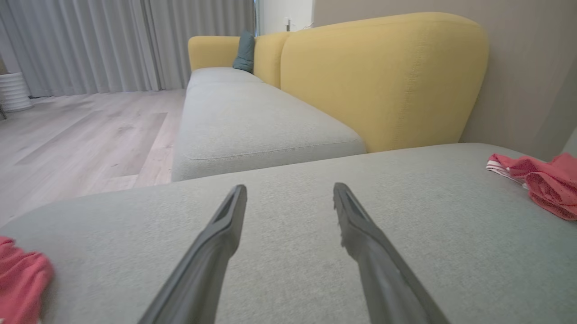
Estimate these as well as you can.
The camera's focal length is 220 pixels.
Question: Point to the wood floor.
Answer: (81, 130)

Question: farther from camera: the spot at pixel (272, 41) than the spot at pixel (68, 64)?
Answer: no

